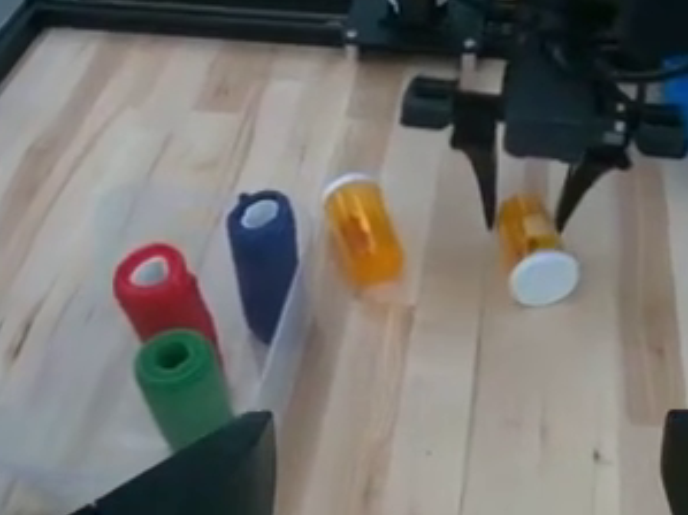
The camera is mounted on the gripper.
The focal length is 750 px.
pixel x=380, y=157 depth ... 635 millimetres.
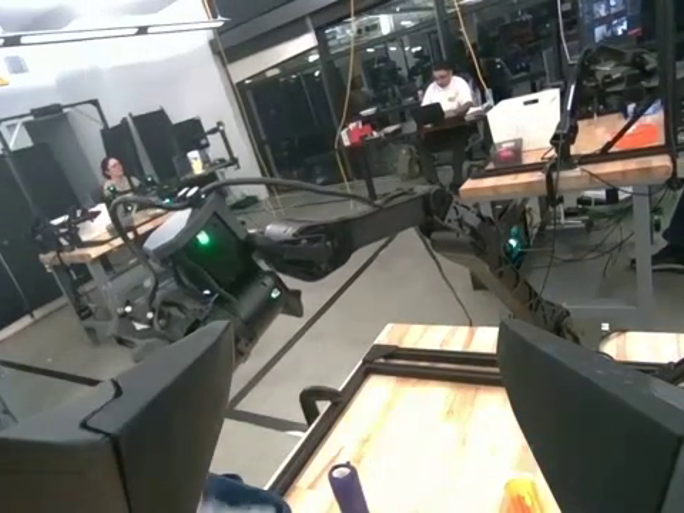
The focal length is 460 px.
pixel x=270, y=431 depth ... 2260 millimetres.
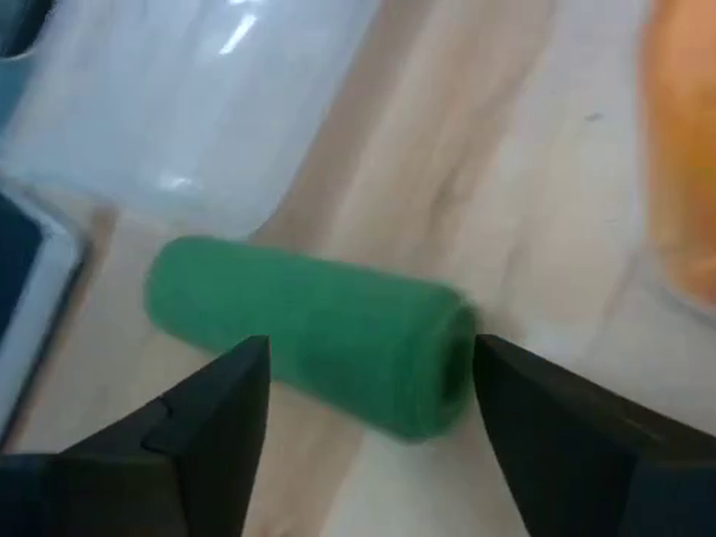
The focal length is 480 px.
pixel x=478, y=345 depth ... 107 millimetres.
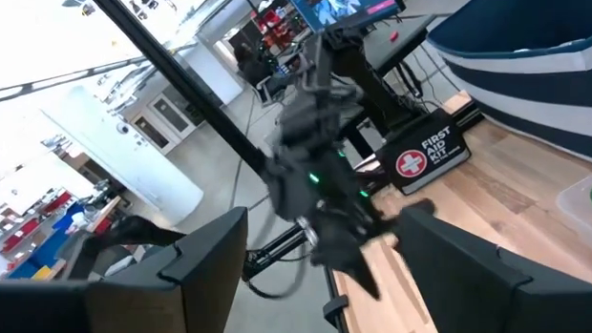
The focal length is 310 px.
pixel x=511, y=165 depth ... 619 millimetres.
